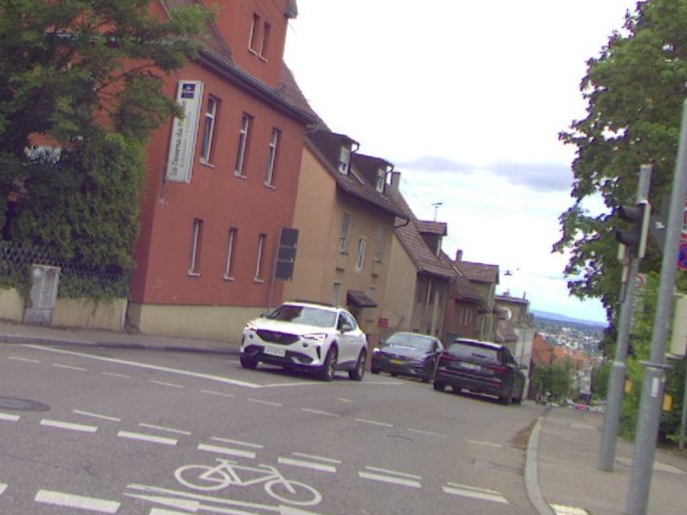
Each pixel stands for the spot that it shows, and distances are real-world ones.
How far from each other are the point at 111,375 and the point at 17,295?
6.46 metres

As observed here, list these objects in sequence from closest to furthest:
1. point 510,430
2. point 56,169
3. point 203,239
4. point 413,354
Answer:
1. point 510,430
2. point 56,169
3. point 203,239
4. point 413,354

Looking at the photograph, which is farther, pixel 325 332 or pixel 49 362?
pixel 325 332

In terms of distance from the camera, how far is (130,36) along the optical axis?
19122 millimetres

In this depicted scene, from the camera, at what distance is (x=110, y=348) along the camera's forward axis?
18.4m

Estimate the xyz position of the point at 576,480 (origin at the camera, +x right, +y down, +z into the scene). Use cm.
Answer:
(227, 216, 992)

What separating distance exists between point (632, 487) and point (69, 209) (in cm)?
1326

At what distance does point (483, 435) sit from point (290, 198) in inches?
778

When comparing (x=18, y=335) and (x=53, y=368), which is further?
(x=18, y=335)

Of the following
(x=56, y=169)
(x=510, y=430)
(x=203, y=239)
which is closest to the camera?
(x=510, y=430)

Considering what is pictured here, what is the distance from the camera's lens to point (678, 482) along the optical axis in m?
11.0

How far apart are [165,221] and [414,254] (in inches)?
1224

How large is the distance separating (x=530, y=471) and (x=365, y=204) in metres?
32.0

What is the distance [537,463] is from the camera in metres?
10.8

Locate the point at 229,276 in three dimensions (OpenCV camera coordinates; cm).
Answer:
(-358, 56, 2836)

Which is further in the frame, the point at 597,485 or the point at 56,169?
the point at 56,169

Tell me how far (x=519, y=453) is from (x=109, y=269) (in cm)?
1225

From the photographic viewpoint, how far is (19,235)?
18837 millimetres

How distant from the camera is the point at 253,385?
14.6m

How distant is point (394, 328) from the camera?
53676mm

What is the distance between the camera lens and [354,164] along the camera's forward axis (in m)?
45.1

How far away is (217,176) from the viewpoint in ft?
86.6

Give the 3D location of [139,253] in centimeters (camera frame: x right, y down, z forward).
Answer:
(-524, -9, 2317)
